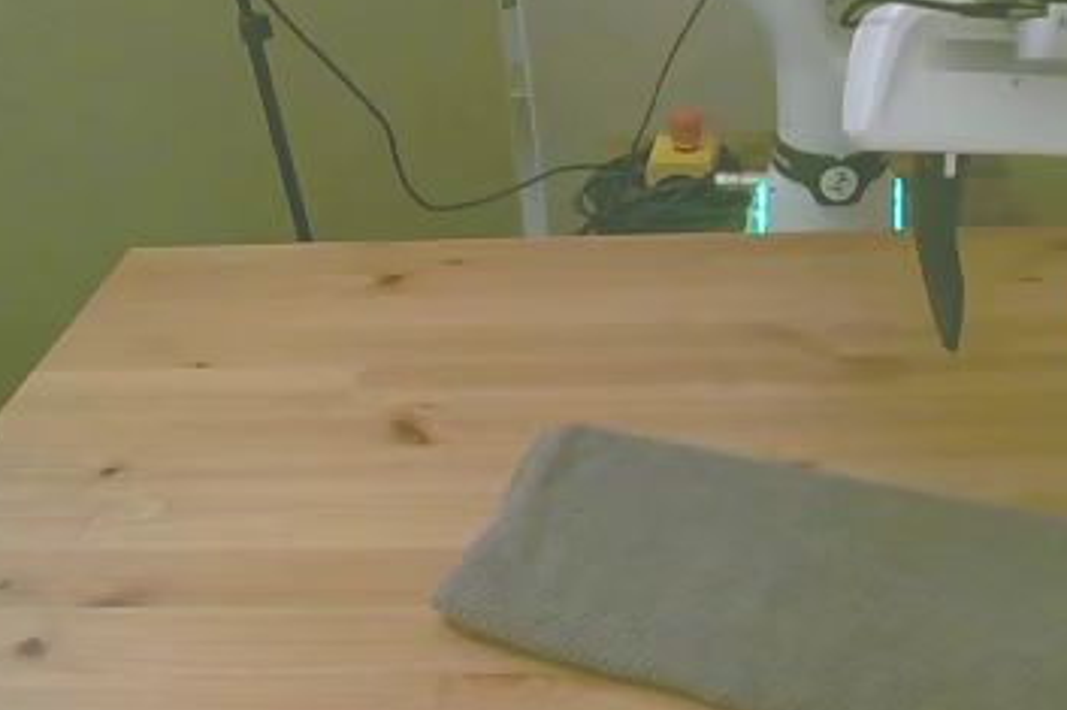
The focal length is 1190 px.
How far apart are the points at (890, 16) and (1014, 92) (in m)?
0.074
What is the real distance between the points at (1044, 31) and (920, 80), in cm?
6.7
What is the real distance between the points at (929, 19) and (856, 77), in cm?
4.4
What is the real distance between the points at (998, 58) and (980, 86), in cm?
1.7
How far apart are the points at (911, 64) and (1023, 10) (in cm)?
6.2
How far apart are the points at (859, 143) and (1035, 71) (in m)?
0.091
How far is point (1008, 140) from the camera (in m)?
0.580
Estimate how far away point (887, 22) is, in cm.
55.6
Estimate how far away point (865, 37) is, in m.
0.577
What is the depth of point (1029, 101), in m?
0.578
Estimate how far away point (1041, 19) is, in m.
0.564
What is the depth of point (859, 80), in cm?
57.6
